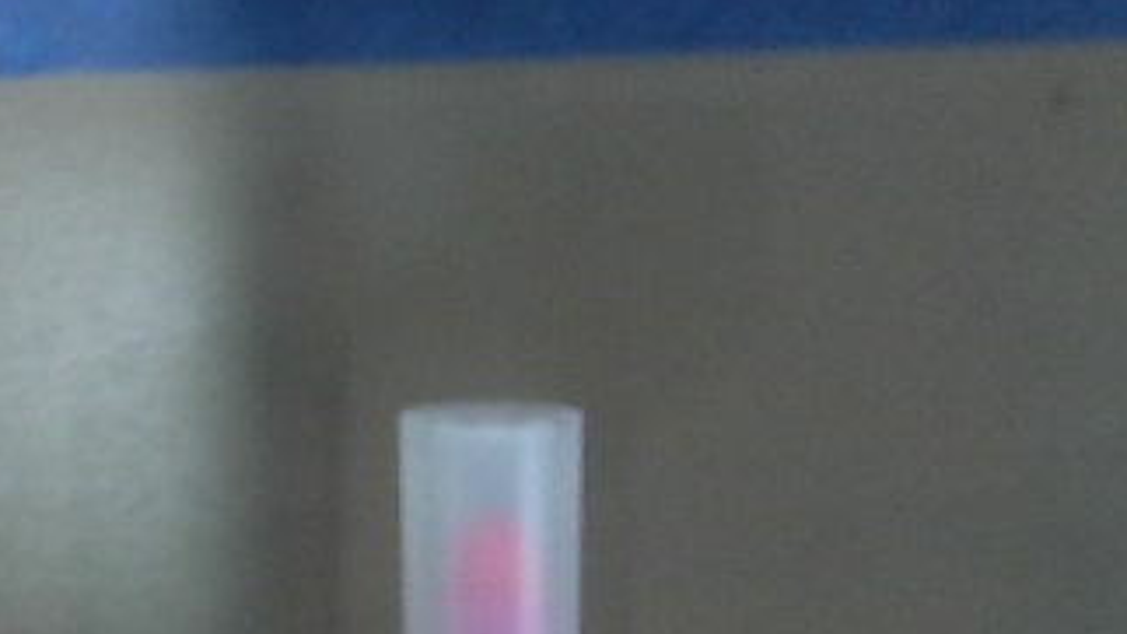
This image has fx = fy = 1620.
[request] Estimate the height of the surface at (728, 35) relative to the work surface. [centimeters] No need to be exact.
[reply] 0 centimeters
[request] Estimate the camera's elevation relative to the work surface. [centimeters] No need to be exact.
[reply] 17 centimeters
